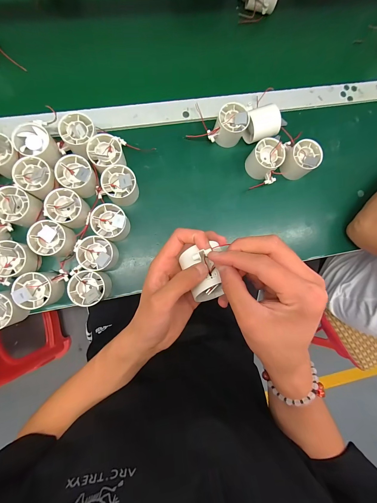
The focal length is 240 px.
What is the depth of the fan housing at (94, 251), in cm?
38.7
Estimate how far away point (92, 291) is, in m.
0.357
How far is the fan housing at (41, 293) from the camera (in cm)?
36.9
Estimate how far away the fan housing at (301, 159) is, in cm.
43.9
